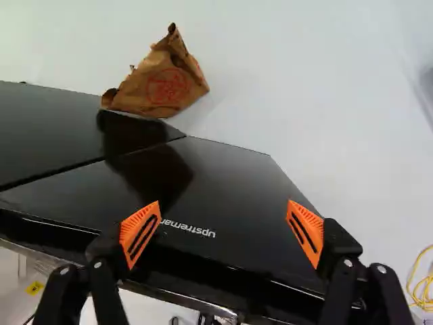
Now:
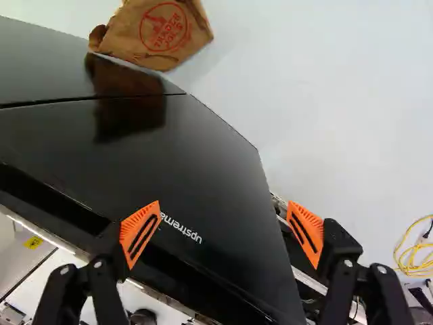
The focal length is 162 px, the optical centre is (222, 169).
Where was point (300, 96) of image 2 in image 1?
[289, 134]
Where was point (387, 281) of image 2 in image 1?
on the gripper
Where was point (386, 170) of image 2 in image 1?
[383, 199]
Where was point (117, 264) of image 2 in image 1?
on the gripper
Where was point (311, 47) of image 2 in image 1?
[295, 93]
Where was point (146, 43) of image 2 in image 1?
[151, 99]
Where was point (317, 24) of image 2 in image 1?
[298, 75]
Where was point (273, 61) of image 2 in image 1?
[263, 106]
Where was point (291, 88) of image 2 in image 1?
[281, 128]
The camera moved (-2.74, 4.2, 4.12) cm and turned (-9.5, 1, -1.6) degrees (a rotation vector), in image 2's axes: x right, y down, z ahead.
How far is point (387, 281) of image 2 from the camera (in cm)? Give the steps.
Match in image 1: it moves with the camera, so can't triangulate
Estimated depth ~ 9.1 cm
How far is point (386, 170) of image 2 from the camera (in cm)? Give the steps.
Match in image 1: (383, 199)
Lens distortion: small
With the camera's turn undone = (383, 199) rotated by (9.5, -1, 1.6) degrees = (374, 176)
Shift in x = 374 - 386 = -12 px
Pixels from centre = 374 - 222 = 152 px
Depth = (focal length * move right - pixels from centre * move ahead) / shift = (162 * (-2.74) - 152 * 4.12) / (-12) = (-443.88 - 626.24) / (-12) = -1070.12 / (-12) = 89.2 cm
